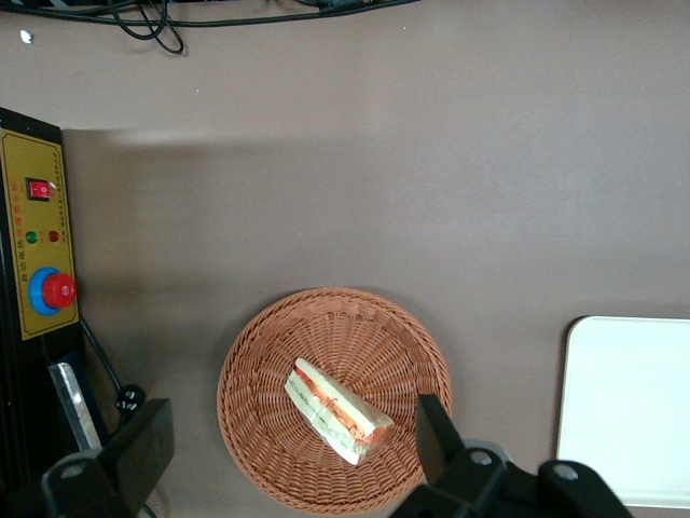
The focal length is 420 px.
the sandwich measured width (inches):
2.3
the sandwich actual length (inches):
5.6
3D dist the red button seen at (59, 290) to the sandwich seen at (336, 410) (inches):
14.5
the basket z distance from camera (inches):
20.6
